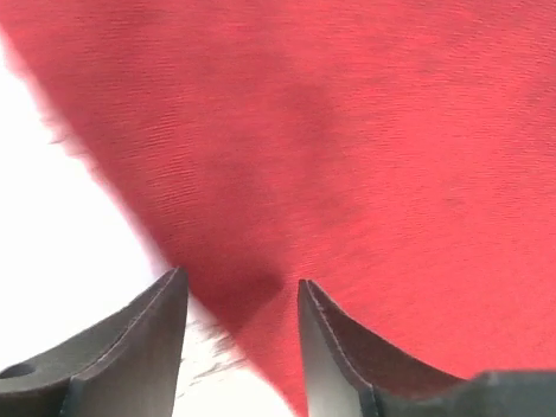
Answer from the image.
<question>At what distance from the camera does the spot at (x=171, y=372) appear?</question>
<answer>0.12 metres.</answer>
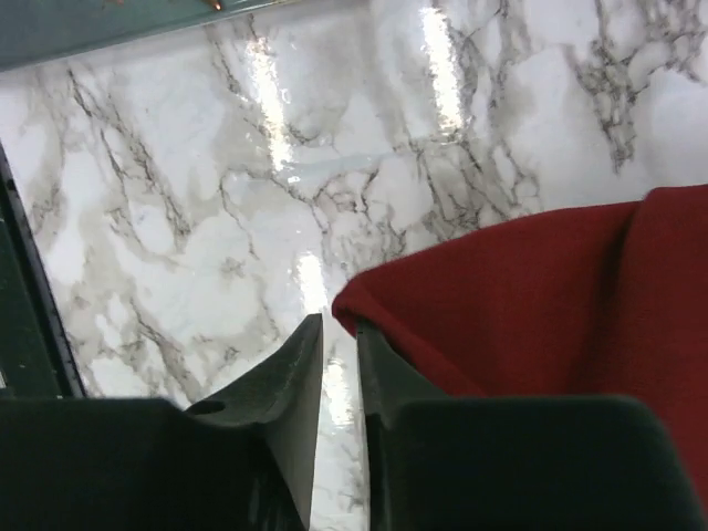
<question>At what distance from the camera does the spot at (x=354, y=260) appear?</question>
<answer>0.27 metres.</answer>
